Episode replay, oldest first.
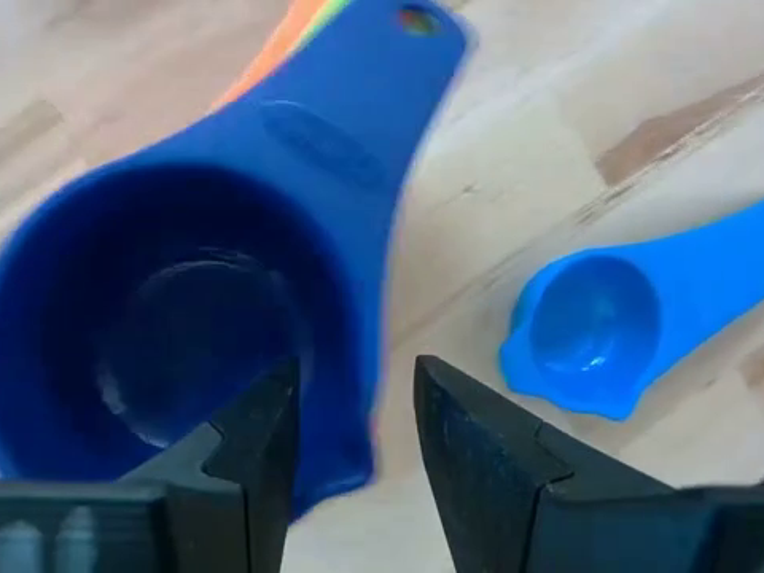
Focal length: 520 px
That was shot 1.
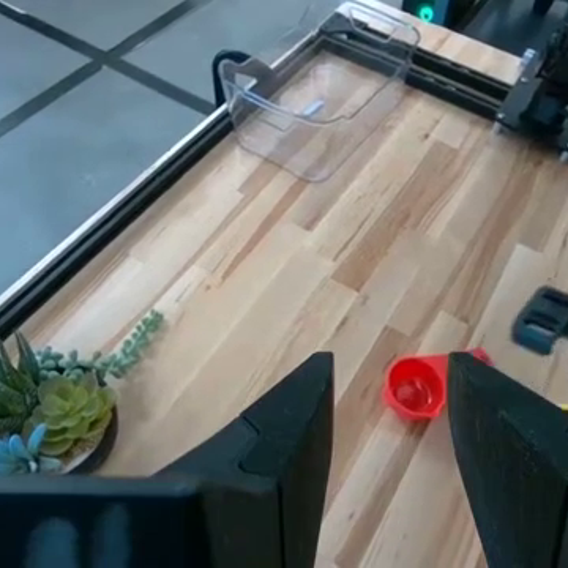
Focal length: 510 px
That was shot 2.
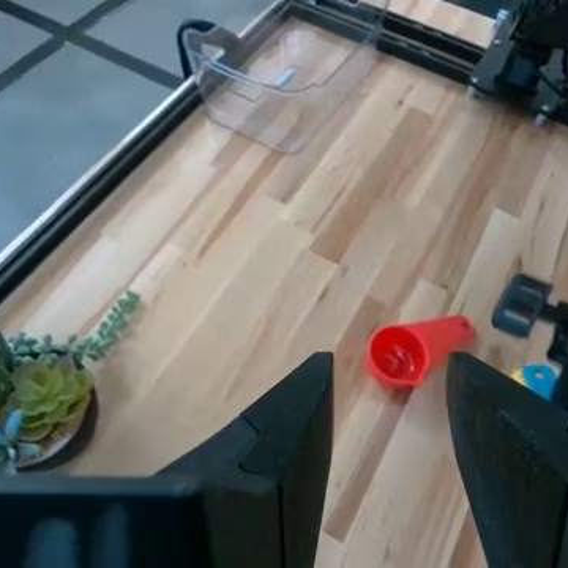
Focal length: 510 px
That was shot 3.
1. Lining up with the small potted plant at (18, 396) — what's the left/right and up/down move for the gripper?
26.7 cm left; 15.6 cm down
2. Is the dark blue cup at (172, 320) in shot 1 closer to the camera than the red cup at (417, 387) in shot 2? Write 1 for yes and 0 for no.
1
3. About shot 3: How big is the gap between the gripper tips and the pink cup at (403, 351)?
approx. 41.1 cm
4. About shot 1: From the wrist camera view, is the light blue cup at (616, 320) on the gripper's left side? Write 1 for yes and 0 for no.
0
